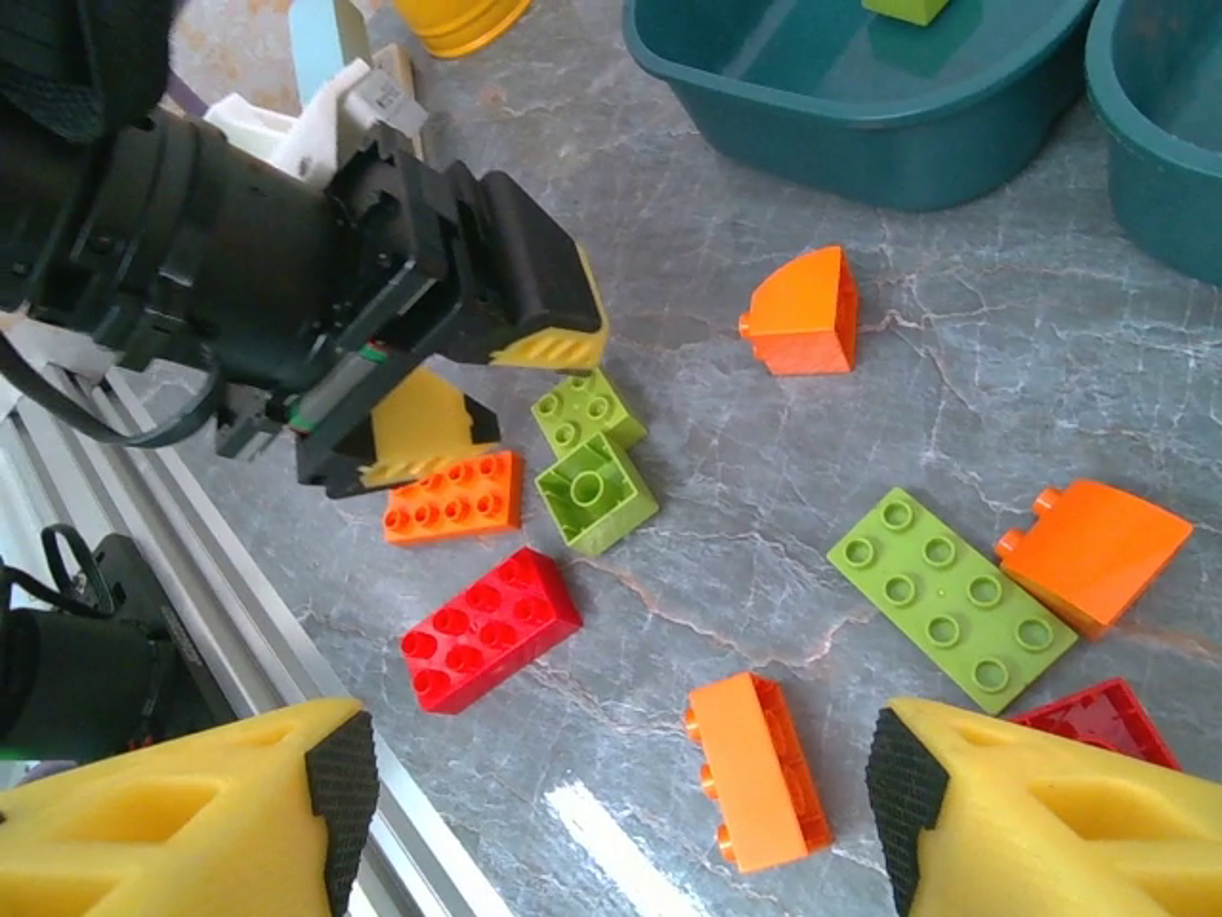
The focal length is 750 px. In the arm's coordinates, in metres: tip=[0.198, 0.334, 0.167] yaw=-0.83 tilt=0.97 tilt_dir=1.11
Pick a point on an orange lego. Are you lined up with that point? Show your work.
Orange lego: pixel (757, 774)
Where the gripper would land, going straight down: (862, 766)
Offset right in the picture ~ -0.021 m
Offset up in the picture ~ -0.002 m
Picture right, in the arm's axes = (cos(yaw), sin(yaw)) = (cos(-0.83), sin(-0.83)) = (0.675, -0.738)
Picture up, in the arm's axes = (-sin(yaw), cos(yaw)) = (0.738, 0.675)
Move = offset right * picture right + offset up * picture up = -0.021 * (0.675, -0.738) + (-0.002) * (0.738, 0.675) = (-0.016, 0.014) m
Goal = tip + move = (0.198, 0.334) + (-0.016, 0.014) = (0.182, 0.348) m
Length of the move = sqrt((-0.016)**2 + 0.014**2) = 0.021 m
Lined up (within 0.02 m)? 0.021 >= 0.02, so no
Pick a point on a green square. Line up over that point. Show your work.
Green square: pixel (951, 602)
Where the gripper would land, going straight down: (862, 766)
Offset right in the picture ~ 0.033 m
Offset up in the picture ~ 0.043 m
Picture right, in the arm's axes = (cos(yaw), sin(yaw)) = (cos(-0.83), sin(-0.83)) = (0.675, -0.738)
Picture up, in the arm's axes = (-sin(yaw), cos(yaw)) = (0.738, 0.675)
Move = offset right * picture right + offset up * picture up = 0.033 * (0.675, -0.738) + 0.043 * (0.738, 0.675) = (0.054, 0.005) m
Goal = tip + move = (0.198, 0.334) + (0.054, 0.005) = (0.252, 0.339) m
Length of the move = sqrt(0.054**2 + 0.005**2) = 0.054 m
Lined up before moving (within 0.02 m)? 0.054 >= 0.02, so no
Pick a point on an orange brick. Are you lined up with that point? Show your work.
Orange brick: pixel (472, 497)
Where the gripper would land, going straight down: (862, 766)
Offset right in the picture ~ -0.139 m
Offset up in the picture ~ 0.104 m
Picture right, in the arm's axes = (cos(yaw), sin(yaw)) = (cos(-0.83), sin(-0.83)) = (0.675, -0.738)
Picture up, in the arm's axes = (-sin(yaw), cos(yaw)) = (0.738, 0.675)
Move = offset right * picture right + offset up * picture up = -0.139 * (0.675, -0.738) + 0.104 * (0.738, 0.675) = (-0.017, 0.173) m
Goal = tip + move = (0.198, 0.334) + (-0.017, 0.173) = (0.181, 0.507) m
Length of the move = sqrt((-0.017)**2 + 0.173**2) = 0.174 m
Lined up (within 0.02 m)? 0.174 >= 0.02, so no
